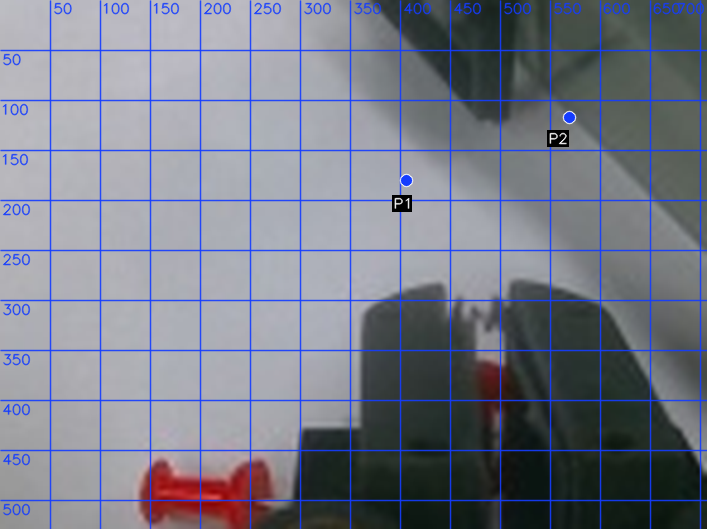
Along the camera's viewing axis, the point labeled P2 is 13 cm out.
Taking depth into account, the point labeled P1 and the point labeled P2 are 2 cm apart.
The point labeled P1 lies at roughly 13 cm from the camera.
